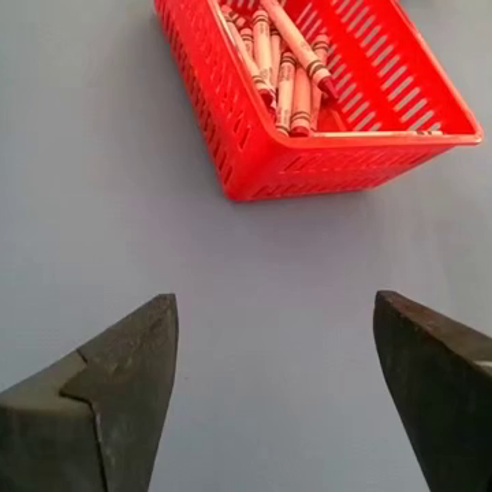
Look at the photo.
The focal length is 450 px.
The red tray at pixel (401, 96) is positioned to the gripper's right.
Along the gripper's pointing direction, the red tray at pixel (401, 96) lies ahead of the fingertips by 13.2 cm.
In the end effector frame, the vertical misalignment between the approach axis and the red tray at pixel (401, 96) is 4.8 cm up.
